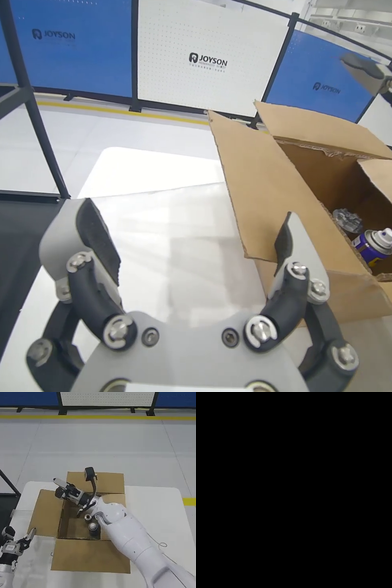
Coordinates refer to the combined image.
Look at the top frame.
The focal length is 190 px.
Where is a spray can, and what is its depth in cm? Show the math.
Pixel: (378, 242)
Opposite edges: (366, 230), (386, 257)
Apparent size = √((386 - 366)² + (257 - 230)²) = 34 px
Actual size ≈ 4.4 cm
Depth = focal length × actual size / apparent size = 190 × 4.4 / 34 = 24.6 cm
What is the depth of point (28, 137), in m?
1.452
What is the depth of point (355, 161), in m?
0.341
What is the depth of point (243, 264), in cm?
31.7
